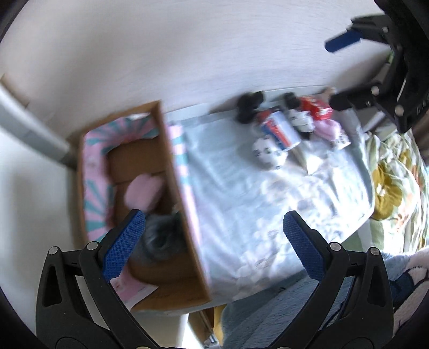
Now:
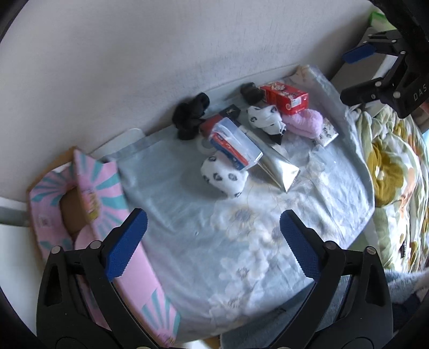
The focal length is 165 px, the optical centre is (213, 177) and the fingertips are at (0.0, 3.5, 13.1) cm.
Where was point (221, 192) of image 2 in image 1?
[267, 163]
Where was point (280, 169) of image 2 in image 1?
[306, 158]
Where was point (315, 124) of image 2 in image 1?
[335, 130]
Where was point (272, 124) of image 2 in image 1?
[305, 124]
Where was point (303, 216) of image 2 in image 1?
[320, 197]
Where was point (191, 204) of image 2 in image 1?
[242, 170]
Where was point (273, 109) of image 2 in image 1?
[308, 114]
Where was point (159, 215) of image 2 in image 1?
[214, 174]
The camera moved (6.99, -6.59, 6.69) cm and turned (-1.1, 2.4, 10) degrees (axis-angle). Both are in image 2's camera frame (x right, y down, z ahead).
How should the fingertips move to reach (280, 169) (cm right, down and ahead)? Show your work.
Same point in image 1: (306, 158)
Lens distortion: too large to triangulate
Depth by eye ~ 23.8 cm
Right of the camera ~ 10.1 cm
Down from the camera ~ -1.1 cm
Offset = (right, down, depth) - fingertips = (10.1, -1.1, 23.8) - (0.0, 3.5, 13.1) = (10.1, -4.6, 10.7) cm
Between the fingers? no
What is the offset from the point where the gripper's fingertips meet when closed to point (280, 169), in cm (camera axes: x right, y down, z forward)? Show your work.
Same point in image 1: (306, 158)
Lens distortion: too large to triangulate
Depth by eye ~ 23.8 cm
Right of the camera ~ 10.2 cm
Down from the camera ~ -1.2 cm
Offset = (right, down, depth) - fingertips = (10.2, -1.2, 23.8) - (0.0, 3.5, 13.1) = (10.2, -4.7, 10.7) cm
Between the fingers? no
